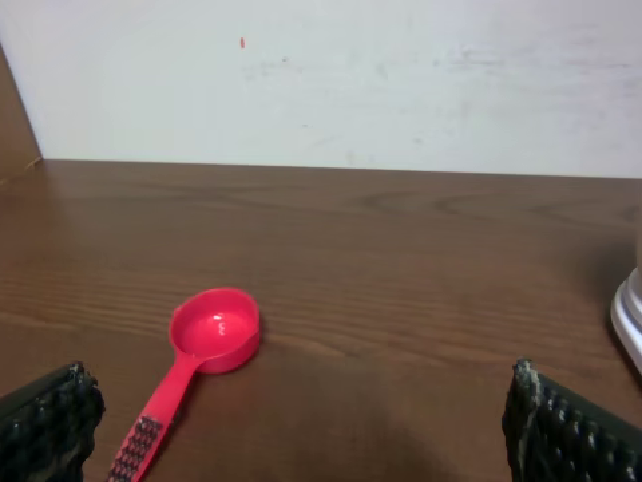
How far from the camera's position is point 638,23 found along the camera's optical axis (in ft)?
1.61

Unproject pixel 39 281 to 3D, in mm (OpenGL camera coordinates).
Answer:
(-267, -39, -400)

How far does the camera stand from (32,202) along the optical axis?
1.775 feet

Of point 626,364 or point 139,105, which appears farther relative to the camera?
point 139,105

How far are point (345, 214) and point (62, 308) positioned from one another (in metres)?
0.30

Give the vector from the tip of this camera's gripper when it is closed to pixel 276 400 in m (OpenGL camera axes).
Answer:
(-0.025, -0.072, -0.191)

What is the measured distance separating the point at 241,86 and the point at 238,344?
0.39 metres

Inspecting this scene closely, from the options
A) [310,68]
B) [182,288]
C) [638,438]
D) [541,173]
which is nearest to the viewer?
[638,438]

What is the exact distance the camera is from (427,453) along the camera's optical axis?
10.01 inches

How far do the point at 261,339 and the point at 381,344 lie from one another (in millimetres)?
92

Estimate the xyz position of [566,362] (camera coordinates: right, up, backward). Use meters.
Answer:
(0.172, -0.085, -0.310)

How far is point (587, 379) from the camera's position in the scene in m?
0.30

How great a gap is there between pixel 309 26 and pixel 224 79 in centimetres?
13.3

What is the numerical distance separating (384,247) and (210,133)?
32.4 cm

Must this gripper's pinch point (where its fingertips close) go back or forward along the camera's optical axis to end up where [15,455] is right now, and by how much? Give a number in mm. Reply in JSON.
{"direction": "back", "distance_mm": 26}

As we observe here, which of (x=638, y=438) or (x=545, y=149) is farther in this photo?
(x=545, y=149)

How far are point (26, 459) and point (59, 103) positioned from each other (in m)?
0.68

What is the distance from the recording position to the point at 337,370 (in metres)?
0.31

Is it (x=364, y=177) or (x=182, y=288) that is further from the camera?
(x=364, y=177)

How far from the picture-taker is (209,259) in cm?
42.7

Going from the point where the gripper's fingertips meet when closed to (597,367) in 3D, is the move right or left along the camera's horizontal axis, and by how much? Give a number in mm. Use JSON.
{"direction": "right", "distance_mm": 196}

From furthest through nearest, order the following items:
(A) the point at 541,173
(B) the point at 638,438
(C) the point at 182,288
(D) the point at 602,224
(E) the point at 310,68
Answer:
(A) the point at 541,173 → (E) the point at 310,68 → (D) the point at 602,224 → (C) the point at 182,288 → (B) the point at 638,438

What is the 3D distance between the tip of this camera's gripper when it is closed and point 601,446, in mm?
55

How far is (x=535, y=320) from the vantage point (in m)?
0.35

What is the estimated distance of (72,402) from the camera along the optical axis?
85 mm

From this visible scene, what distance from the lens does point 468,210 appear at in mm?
500

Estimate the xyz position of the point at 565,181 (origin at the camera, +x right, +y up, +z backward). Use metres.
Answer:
(0.312, 0.076, -0.564)
